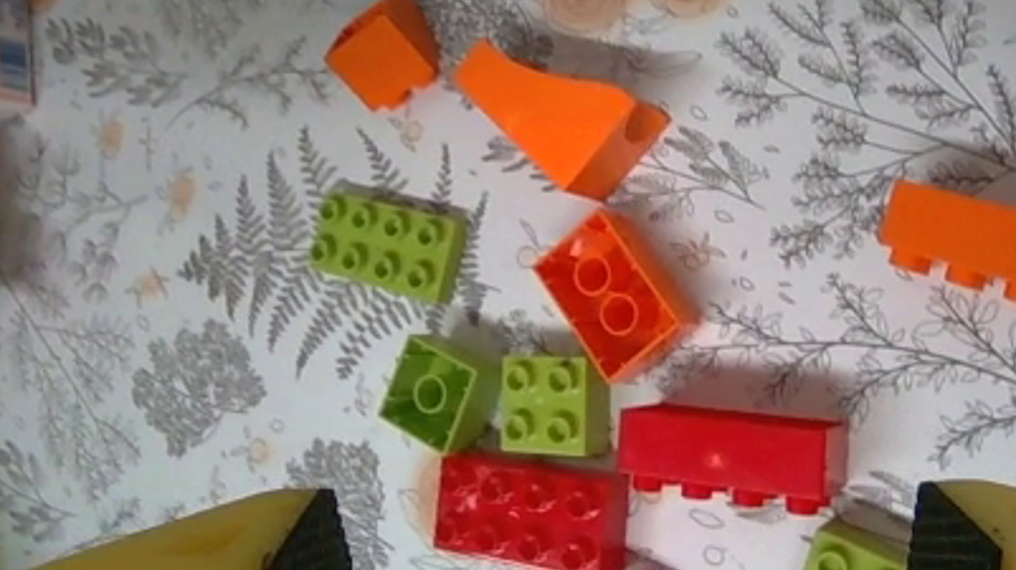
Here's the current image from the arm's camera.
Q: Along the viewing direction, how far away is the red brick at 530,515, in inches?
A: 13 in from the camera.
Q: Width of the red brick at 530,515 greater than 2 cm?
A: Yes.
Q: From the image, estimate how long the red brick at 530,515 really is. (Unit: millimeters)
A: I make the red brick at 530,515 about 65 mm.
